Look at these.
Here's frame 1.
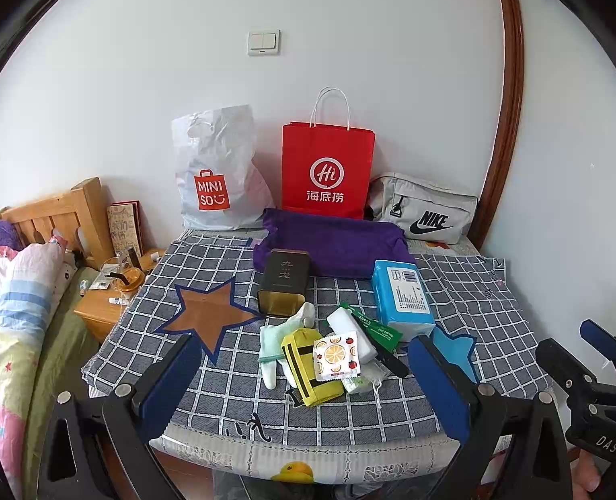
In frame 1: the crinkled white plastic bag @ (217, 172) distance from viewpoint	517 mm.
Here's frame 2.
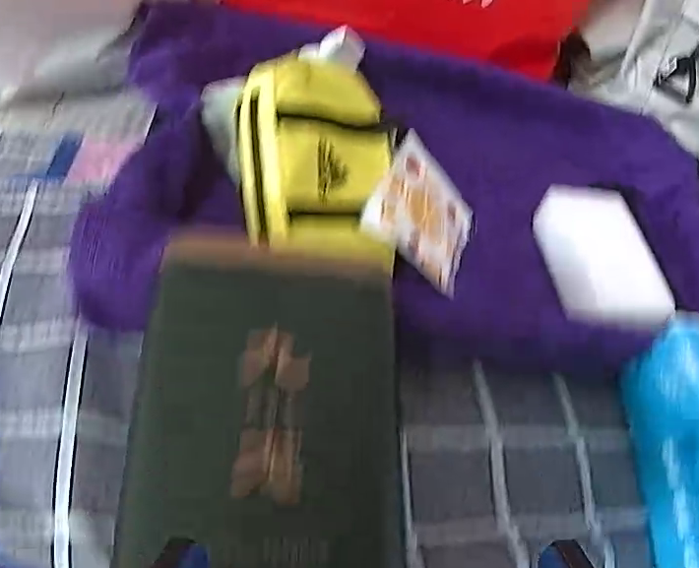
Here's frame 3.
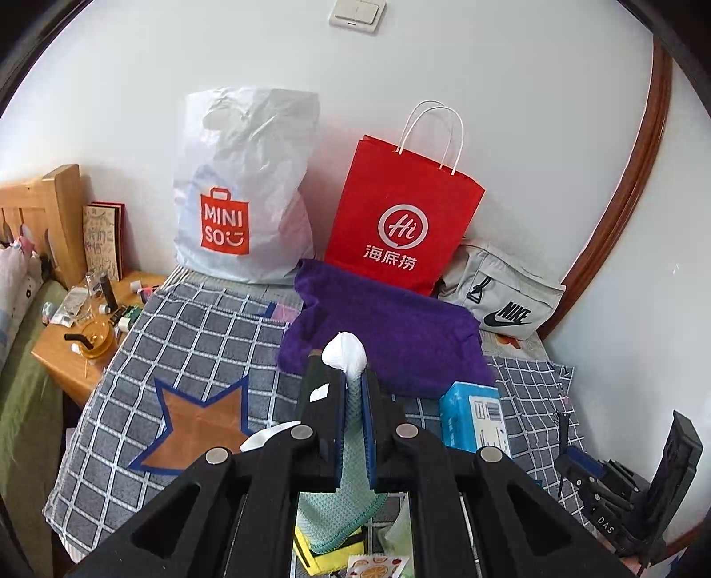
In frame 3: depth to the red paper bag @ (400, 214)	431 mm.
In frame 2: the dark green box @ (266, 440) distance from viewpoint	158 mm.
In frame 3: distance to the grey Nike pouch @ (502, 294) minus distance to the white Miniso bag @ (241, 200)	199 mm.
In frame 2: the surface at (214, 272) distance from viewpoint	191 mm.
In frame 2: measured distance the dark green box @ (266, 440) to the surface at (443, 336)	109 mm.
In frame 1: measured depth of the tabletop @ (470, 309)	450 mm.
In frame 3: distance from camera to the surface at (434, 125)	424 mm.
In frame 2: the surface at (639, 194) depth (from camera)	386 mm.
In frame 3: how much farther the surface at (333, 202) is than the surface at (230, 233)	177 mm.
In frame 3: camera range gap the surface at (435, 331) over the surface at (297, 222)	110 mm.
